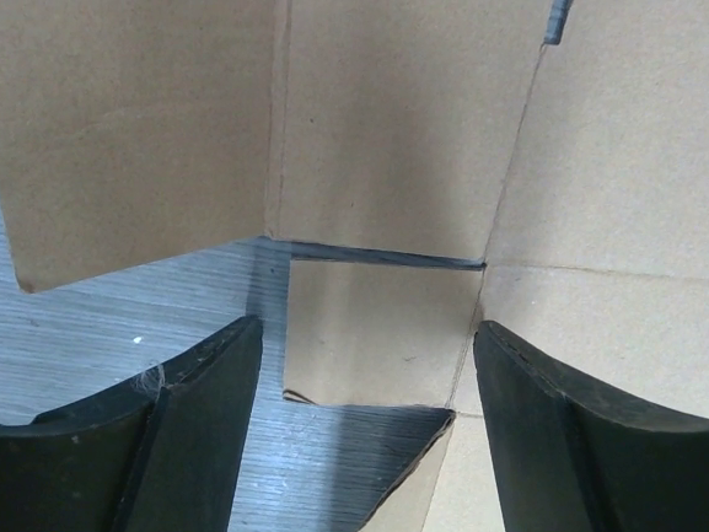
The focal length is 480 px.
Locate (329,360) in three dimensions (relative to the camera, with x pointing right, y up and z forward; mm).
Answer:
(-8, -31, 159)

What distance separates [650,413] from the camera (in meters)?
0.074

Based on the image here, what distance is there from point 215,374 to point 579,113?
0.111 m

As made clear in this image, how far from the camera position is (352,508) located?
195 mm

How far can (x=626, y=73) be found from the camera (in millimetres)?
119

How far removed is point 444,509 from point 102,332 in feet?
0.482

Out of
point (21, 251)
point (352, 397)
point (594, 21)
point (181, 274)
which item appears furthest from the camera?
point (352, 397)

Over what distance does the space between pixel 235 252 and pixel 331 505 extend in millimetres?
118

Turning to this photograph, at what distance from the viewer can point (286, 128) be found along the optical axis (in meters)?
0.123

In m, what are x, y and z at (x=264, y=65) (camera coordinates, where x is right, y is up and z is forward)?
(-0.021, 0.047, 0.115)

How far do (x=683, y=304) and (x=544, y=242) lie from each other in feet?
0.186

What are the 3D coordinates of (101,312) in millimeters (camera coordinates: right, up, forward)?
(-76, -14, 147)

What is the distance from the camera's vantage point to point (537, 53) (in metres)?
0.117

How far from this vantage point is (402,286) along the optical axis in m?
0.147

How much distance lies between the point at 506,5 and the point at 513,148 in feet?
0.113

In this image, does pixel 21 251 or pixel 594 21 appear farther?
pixel 594 21

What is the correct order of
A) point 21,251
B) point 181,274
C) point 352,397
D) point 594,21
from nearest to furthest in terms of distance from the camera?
point 21,251 < point 594,21 < point 181,274 < point 352,397

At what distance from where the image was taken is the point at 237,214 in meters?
0.126

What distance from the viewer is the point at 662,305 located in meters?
0.154

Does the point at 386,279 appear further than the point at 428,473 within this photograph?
No

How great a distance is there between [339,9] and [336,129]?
0.091 feet

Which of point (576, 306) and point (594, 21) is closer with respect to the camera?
point (594, 21)

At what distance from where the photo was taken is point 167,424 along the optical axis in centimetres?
8.3
